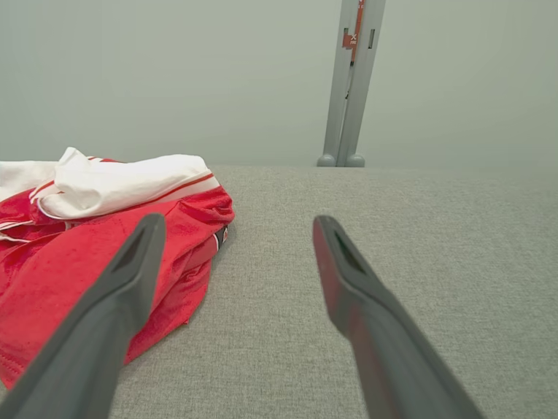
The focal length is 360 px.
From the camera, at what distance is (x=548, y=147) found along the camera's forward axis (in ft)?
2.75

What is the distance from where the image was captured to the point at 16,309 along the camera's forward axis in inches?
8.41

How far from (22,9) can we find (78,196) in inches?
22.91

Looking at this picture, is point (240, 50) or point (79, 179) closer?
point (79, 179)

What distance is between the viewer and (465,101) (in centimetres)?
76.9

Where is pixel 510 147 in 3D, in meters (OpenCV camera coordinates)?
(0.500, -0.136, 0.835)

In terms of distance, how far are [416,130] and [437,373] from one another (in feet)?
2.64

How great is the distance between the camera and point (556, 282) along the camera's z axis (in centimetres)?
32.5

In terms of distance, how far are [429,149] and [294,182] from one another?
1.627 feet

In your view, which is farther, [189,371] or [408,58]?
[408,58]

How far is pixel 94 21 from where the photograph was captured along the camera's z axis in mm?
618

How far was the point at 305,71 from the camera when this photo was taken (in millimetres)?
712

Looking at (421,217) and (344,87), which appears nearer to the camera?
(421,217)

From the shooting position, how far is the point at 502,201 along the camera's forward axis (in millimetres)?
436

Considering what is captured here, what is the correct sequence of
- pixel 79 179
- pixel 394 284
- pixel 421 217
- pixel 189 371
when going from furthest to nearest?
pixel 421 217 > pixel 394 284 > pixel 79 179 > pixel 189 371

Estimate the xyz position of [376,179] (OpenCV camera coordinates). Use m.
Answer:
(0.122, -0.039, 0.470)

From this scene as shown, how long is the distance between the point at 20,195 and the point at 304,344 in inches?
11.60

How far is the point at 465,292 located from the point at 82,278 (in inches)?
11.80

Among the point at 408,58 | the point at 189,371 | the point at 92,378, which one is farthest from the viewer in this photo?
the point at 408,58

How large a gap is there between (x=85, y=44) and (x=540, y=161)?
998 mm

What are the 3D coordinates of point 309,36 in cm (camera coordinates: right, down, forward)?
(5.7, -32.6, 67.7)

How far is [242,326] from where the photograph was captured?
0.873 ft

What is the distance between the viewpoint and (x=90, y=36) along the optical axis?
2.068 ft
